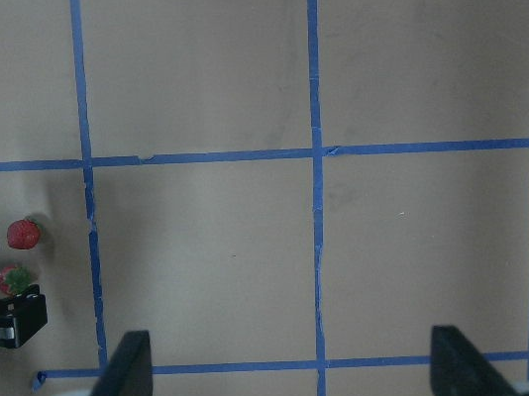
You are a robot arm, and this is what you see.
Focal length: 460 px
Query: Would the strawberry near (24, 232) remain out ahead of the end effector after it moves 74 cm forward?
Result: No
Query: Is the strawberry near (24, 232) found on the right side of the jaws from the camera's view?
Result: No
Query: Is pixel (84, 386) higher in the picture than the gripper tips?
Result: No
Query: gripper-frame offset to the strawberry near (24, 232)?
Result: Left 24.7 cm, down 3.3 cm, forward 30.1 cm
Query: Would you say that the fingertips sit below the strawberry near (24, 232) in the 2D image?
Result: Yes
